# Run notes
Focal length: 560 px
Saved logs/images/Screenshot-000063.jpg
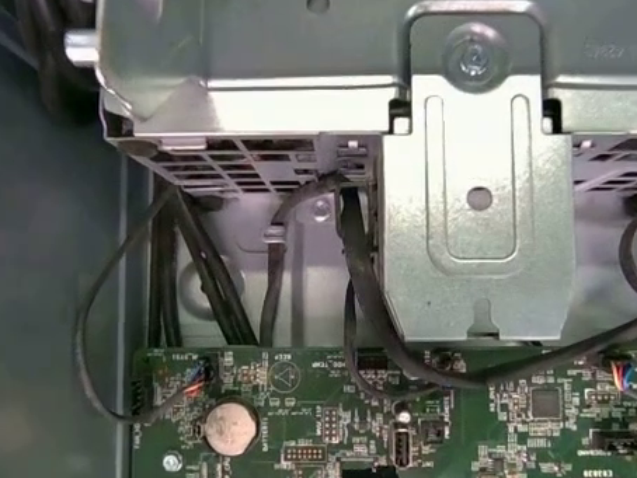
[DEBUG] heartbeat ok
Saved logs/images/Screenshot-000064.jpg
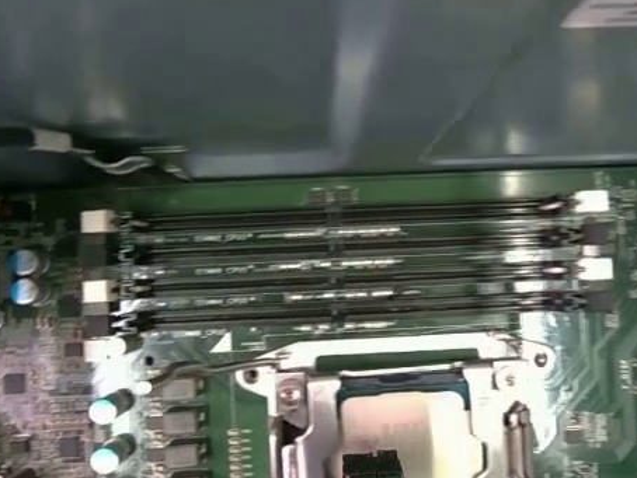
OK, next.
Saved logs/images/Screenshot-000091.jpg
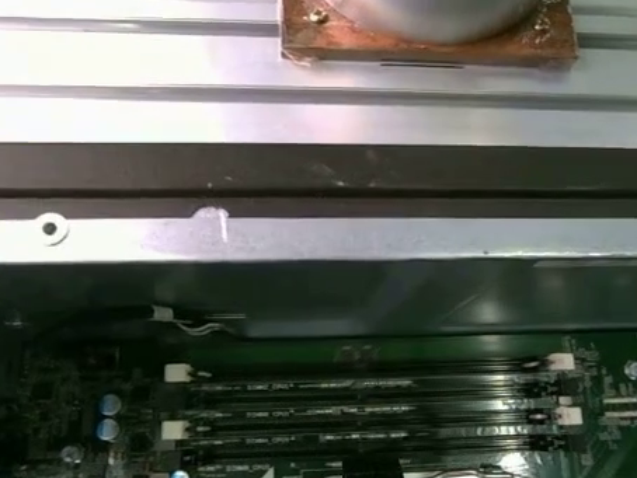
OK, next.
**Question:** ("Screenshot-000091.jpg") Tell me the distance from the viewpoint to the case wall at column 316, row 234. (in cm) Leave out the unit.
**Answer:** 8.4

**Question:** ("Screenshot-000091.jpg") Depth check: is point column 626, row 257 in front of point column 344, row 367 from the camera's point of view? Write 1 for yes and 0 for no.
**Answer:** 1

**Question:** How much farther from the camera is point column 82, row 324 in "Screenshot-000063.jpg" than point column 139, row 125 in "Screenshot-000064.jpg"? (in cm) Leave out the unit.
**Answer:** 4.9

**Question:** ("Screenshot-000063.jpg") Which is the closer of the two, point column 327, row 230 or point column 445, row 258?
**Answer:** point column 445, row 258

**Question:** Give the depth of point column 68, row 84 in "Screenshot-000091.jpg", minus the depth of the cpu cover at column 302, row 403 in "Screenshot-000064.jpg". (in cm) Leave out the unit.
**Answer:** 9.8

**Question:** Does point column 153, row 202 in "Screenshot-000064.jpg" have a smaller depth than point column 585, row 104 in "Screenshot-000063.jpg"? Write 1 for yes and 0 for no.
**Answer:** 0

